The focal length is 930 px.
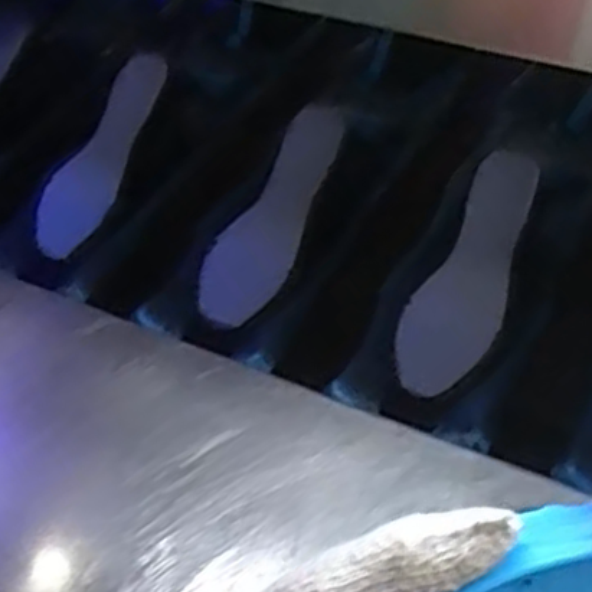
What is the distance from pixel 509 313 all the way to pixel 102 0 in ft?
2.268

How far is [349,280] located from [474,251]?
0.123 m

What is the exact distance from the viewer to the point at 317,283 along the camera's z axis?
0.846 meters

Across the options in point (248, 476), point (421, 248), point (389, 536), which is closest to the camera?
point (389, 536)

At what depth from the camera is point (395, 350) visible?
786mm

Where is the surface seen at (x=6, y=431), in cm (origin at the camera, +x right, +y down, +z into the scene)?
(-22.6, 10.6, 73.1)

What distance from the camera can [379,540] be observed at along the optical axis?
30.5 cm

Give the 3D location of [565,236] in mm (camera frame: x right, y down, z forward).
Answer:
(253, -56, 873)

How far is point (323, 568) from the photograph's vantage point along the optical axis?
1.024ft

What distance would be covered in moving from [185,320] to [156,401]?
13.9 cm

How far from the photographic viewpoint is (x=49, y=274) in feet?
3.038

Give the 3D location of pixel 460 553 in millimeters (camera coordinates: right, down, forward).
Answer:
(51, 80, 291)

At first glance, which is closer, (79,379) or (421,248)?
(79,379)

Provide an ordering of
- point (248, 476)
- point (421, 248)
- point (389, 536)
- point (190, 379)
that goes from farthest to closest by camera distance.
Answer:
point (421, 248) > point (190, 379) > point (248, 476) > point (389, 536)

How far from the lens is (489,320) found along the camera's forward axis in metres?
0.767

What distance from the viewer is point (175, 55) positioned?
3.598ft

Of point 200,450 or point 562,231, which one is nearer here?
point 200,450

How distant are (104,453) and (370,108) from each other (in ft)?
1.662

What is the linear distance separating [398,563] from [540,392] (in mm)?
520

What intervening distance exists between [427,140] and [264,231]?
260 mm

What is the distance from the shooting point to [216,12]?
1.107 m

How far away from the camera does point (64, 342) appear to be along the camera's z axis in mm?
773
